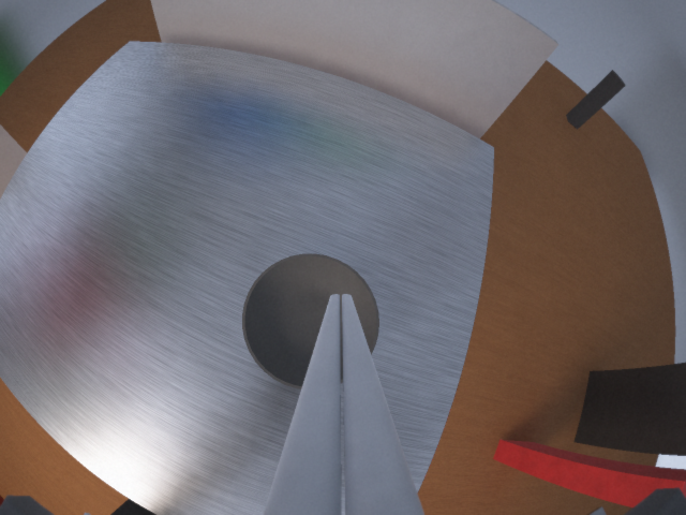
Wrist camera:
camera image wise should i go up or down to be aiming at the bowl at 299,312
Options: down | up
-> down
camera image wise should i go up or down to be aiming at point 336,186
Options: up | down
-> up
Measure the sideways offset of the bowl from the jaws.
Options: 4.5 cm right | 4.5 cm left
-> 4.5 cm left
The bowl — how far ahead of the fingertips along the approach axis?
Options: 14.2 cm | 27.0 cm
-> 14.2 cm
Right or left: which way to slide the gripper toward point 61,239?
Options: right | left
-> left
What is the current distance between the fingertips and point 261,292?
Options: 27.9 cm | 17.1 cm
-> 17.1 cm
